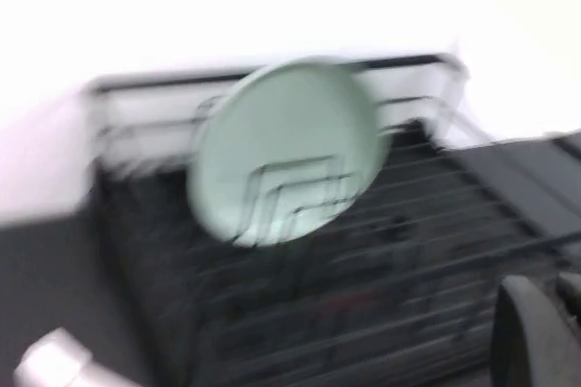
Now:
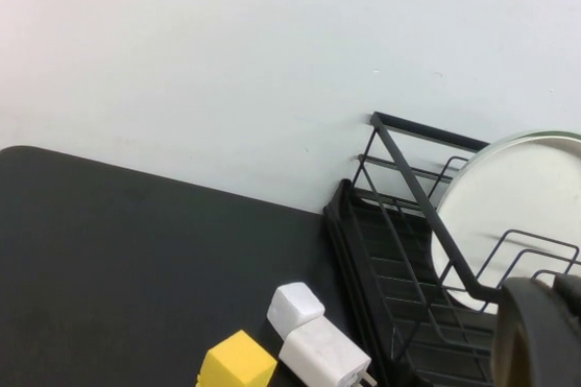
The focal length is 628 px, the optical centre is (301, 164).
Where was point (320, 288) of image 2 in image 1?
[91, 315]
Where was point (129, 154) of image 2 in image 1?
out of view
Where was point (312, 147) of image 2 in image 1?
[44, 136]
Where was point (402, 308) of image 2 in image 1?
[191, 302]
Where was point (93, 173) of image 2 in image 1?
out of view
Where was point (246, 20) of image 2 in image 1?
out of view
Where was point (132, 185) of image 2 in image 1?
out of view
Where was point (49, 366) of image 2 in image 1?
out of view
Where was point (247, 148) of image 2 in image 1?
out of view
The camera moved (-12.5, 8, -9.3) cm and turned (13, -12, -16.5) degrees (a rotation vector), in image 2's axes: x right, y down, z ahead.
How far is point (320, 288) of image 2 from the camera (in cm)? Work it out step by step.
In image 1: (91, 315)
Lens distortion: small
With the camera's turn undone = (91, 315) rotated by (-13, 12, 16.5) degrees = (164, 412)
Disparity in x = 164 − 320 = -156 px
Pixels from centre = 164 − 301 = -137 px
Depth = (focal length × move right − pixels from centre × move ahead) / disparity = (628 × (-12.5) − (-137) × (-9.3)) / (-156) = (-7850 − 1274.1) / (-156) = -9124.1 / (-156) = 58.5 cm
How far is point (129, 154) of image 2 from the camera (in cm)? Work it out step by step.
In image 1: out of view, so can't triangulate
Depth by eye ≈ 67.4 cm
